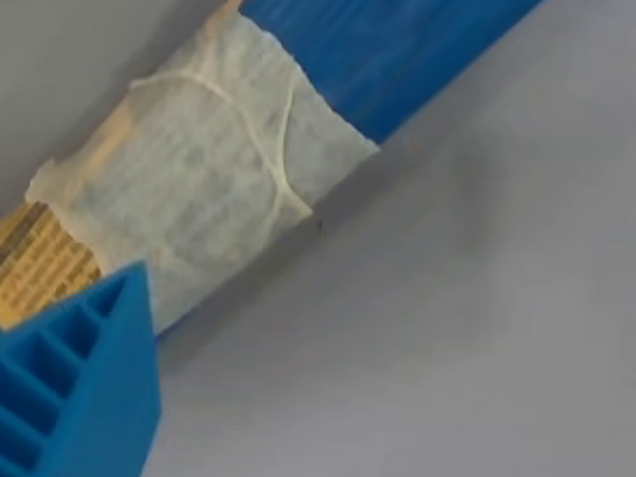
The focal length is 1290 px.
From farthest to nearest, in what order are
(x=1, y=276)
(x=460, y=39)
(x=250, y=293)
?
(x=250, y=293), (x=1, y=276), (x=460, y=39)

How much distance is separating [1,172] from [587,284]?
11.9cm

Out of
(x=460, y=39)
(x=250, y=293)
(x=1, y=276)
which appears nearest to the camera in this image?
(x=460, y=39)

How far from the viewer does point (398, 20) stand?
208 millimetres

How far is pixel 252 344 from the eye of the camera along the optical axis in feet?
0.90

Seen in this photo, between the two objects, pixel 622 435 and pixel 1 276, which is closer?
pixel 1 276

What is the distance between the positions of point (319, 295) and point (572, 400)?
0.193ft

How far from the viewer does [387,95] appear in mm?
215

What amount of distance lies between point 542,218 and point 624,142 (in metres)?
0.02

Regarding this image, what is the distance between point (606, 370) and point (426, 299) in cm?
4.2

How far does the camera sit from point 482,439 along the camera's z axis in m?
0.28

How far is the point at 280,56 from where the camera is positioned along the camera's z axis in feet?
0.71

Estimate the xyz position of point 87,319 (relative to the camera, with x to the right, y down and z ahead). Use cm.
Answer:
(-2.4, 0.8, 13.6)

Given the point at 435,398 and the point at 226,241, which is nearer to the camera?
the point at 226,241

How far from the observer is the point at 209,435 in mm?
283

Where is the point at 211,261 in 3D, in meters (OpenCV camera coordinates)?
(-0.019, 0.004, 0.231)

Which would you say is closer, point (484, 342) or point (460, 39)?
point (460, 39)

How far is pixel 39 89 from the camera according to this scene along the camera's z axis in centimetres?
25.4

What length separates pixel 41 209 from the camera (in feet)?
0.80

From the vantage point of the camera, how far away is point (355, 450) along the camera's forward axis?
282 mm

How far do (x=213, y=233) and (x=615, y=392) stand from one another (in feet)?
0.32

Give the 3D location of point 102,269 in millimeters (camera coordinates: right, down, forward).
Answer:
(-39, 6, 239)

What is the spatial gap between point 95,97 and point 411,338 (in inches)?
3.13
